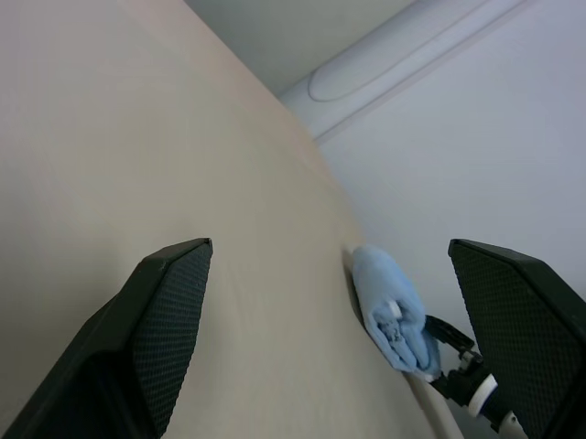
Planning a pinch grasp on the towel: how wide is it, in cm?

7.5 centimeters.

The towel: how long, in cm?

17.6 centimeters.

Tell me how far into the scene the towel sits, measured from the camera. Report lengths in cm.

43.0 centimeters.

